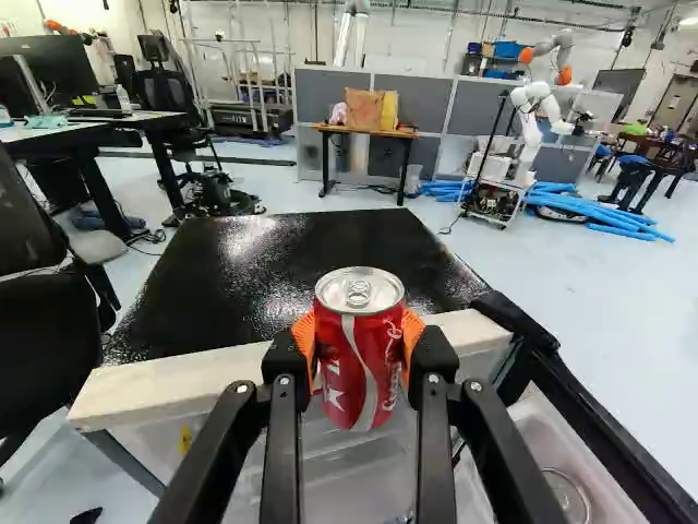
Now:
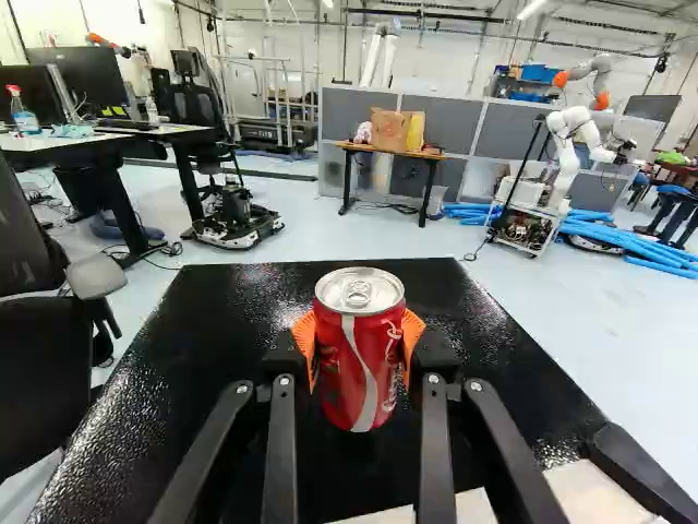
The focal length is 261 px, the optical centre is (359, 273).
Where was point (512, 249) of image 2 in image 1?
[484, 221]
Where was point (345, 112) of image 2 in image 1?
[319, 94]
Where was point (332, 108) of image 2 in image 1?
[305, 90]
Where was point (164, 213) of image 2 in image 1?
[143, 202]
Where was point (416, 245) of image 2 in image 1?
hidden
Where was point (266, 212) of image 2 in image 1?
[247, 196]
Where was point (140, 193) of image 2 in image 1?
[118, 183]
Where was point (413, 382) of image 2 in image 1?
on the gripper
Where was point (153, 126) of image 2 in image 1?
[126, 113]
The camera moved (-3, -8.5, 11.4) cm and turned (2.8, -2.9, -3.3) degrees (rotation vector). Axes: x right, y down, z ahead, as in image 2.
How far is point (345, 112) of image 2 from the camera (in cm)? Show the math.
Match in image 1: (319, 94)
Lens distortion: small
With the camera's turn undone = (319, 94) rotated by (-2.8, 2.9, 3.3) degrees = (343, 112)
Disparity in x = 343 - 345 = -2 px, too small to triangulate
Depth by eye ~ 275.4 cm
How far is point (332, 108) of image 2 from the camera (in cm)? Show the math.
Match in image 1: (305, 90)
Lens distortion: small
With the camera's turn undone = (305, 90) rotated by (-2.8, 2.9, 3.3) degrees = (330, 107)
Disparity in x = 330 - 332 = -2 px, too small to triangulate
Depth by eye ~ 275.9 cm
